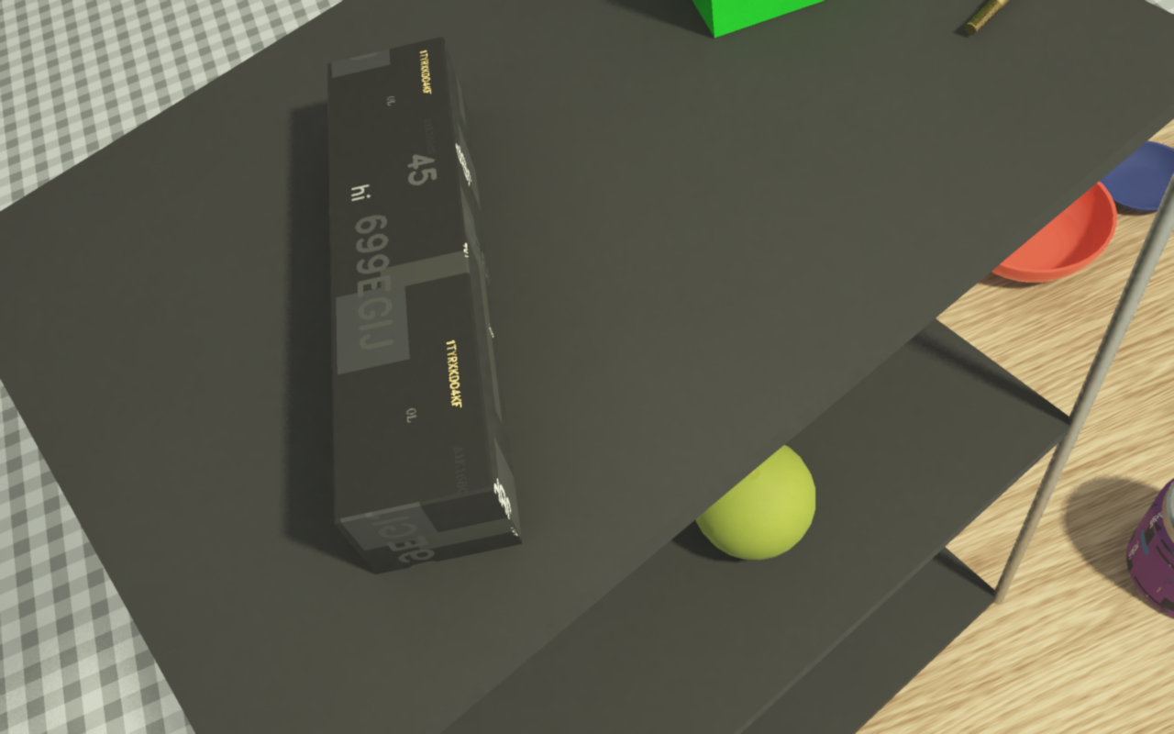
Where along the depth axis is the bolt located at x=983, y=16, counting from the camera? Looks like 38.3 centimeters.
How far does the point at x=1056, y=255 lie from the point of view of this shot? 95.0 centimeters or so.
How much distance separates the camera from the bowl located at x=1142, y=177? Estimated at 98.2 centimeters.
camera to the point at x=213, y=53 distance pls 235.9 centimeters or so.
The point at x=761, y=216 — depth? 35.6 centimeters or so.
